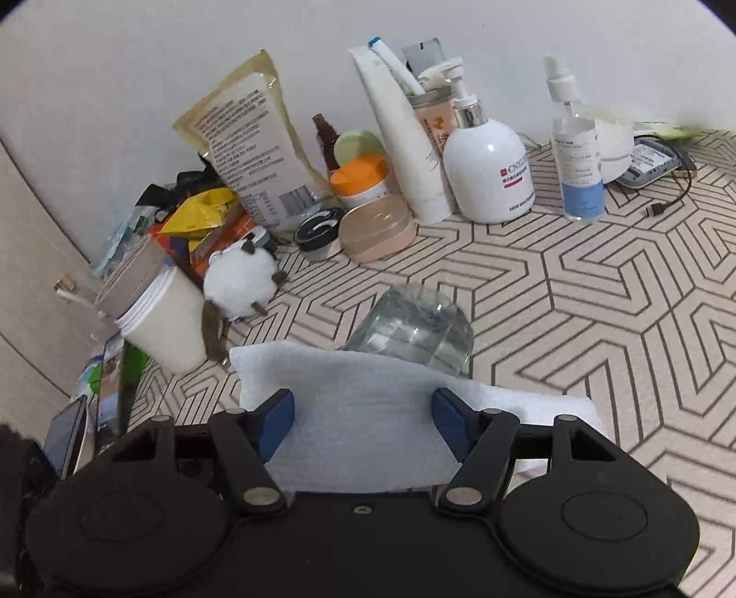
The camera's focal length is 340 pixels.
The distance from the camera to the white cup @ (161, 322) comes out to 28.5 cm.
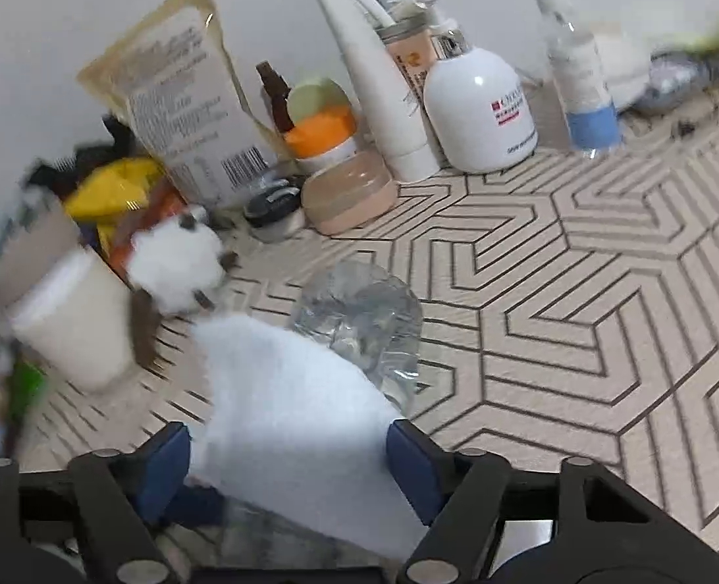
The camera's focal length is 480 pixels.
The distance from the camera to point (579, 354) comes out to 19.5 cm.
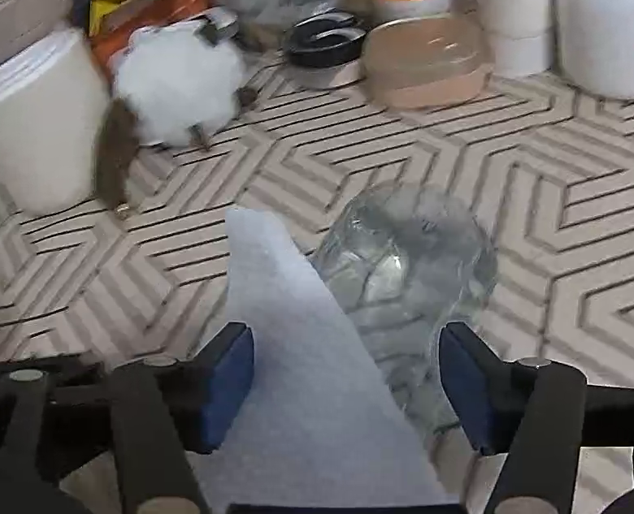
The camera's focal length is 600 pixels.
The distance from the camera to point (271, 188) comes out to 31.0 cm.
